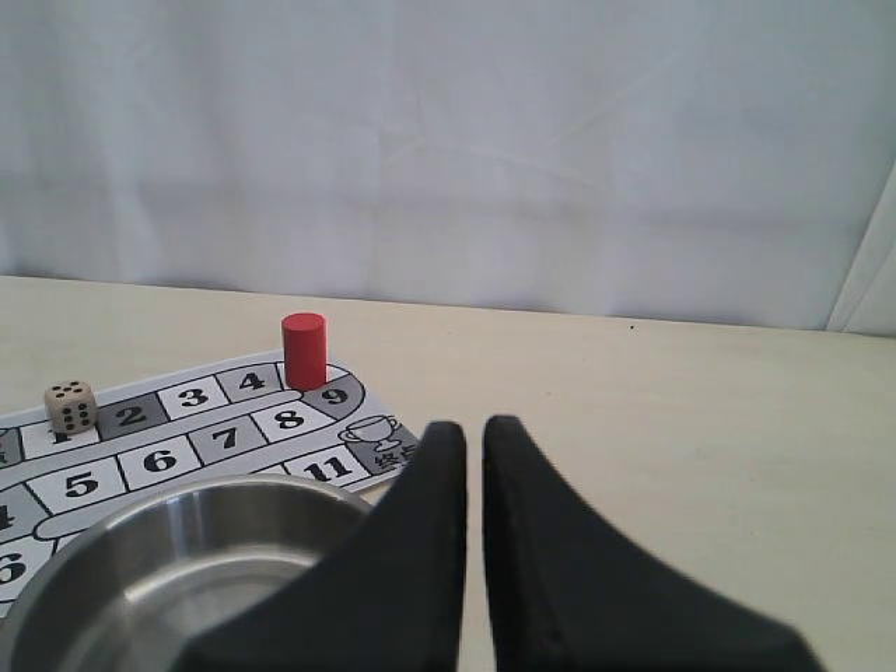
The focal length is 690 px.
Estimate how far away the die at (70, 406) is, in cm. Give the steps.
Physical size ≈ 3.8 cm
Edges: (64, 382), (77, 433)
Size in pixels = √((77 − 64)² + (433 − 382)²) = 53 px
Distance from the camera = focal length × physical size / size in pixels = 690 × 3.8 / 53 = 49.5 cm
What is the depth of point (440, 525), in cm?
8.0
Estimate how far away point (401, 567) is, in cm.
7.1
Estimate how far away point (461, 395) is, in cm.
56.5
